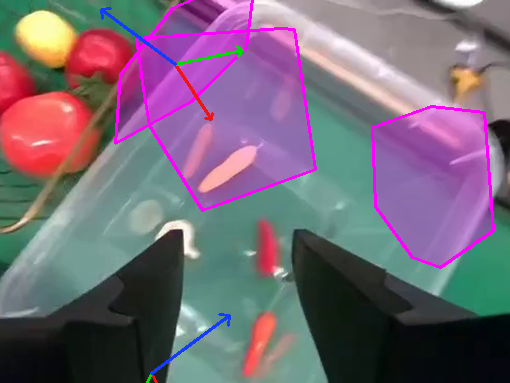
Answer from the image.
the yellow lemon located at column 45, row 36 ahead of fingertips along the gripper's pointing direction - 27 cm
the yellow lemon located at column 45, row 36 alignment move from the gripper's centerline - left: 18 cm and up: 8 cm
